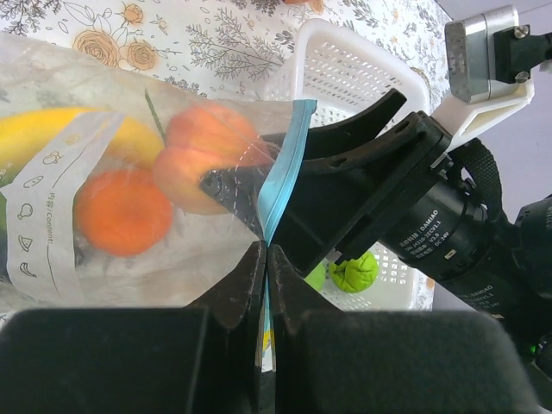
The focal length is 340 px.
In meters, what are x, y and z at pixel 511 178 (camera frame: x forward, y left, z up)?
(0.706, -0.513, 0.066)

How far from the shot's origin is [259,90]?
427mm

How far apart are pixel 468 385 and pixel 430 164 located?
144mm

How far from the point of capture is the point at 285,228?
18.7 cm

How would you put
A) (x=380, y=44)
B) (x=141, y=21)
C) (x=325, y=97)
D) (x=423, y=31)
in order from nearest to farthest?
(x=141, y=21) < (x=325, y=97) < (x=380, y=44) < (x=423, y=31)

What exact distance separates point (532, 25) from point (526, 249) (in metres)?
0.809

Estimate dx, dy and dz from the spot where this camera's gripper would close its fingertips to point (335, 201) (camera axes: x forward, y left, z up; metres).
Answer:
(0.027, -0.036, 0.023)

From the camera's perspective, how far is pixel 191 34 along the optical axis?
36.7 cm

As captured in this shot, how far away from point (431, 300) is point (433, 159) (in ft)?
2.285

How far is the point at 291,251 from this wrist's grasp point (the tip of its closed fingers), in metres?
0.042

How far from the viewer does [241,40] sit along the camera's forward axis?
40.7cm

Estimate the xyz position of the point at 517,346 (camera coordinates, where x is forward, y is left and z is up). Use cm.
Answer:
(20.2, -15.1, -8.2)

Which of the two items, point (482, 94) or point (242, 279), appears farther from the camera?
point (482, 94)

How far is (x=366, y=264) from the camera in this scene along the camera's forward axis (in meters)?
0.467

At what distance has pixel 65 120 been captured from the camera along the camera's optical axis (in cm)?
24.0

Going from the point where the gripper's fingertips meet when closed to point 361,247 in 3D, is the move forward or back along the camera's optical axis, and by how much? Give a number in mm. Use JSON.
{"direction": "forward", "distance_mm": 46}

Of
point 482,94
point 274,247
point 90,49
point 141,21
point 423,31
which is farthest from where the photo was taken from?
point 423,31

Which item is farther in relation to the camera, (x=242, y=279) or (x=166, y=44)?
(x=166, y=44)

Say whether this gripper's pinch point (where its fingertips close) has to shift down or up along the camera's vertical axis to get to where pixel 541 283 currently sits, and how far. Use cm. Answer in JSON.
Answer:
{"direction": "down", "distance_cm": 2.0}

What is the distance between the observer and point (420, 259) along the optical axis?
0.203 meters

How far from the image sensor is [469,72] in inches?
6.27

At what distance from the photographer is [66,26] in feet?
0.965

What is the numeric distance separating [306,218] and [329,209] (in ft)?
0.045

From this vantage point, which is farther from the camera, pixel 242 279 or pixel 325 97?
pixel 325 97

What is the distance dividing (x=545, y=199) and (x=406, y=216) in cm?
7.1

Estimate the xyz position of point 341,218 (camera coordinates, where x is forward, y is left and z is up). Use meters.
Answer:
(0.178, -0.038, -0.004)

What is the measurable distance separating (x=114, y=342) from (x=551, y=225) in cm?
20.0
